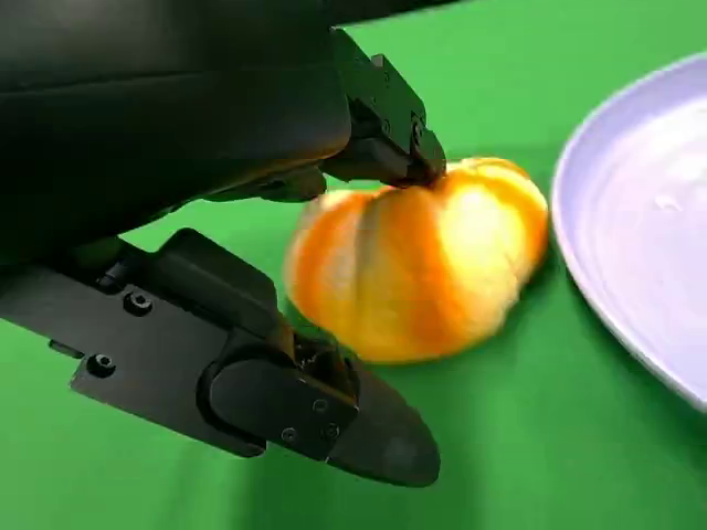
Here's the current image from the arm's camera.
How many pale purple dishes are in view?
One

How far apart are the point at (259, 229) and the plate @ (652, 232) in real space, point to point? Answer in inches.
7.5

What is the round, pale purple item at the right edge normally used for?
Holding or serving food

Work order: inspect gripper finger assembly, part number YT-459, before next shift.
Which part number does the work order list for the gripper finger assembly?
The work order lists part number YT-459.

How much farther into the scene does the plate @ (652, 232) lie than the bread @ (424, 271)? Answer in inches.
0.9

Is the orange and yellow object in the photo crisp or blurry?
Blurry

